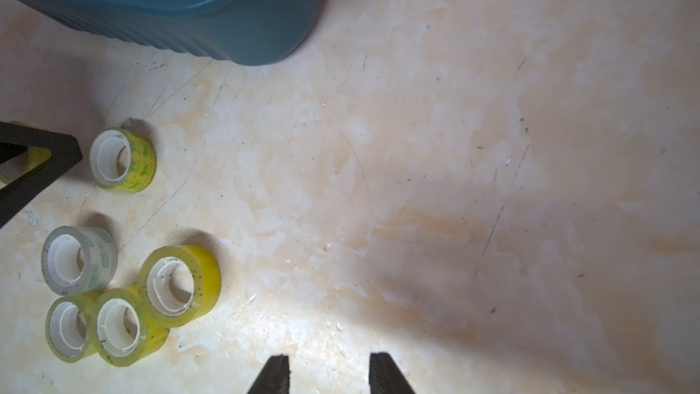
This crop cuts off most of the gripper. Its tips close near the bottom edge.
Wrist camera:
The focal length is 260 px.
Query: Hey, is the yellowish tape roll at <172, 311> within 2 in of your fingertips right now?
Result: No
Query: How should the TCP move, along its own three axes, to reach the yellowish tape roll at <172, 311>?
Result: 3.8 in to the left, then 1.3 in down, then 2.6 in forward
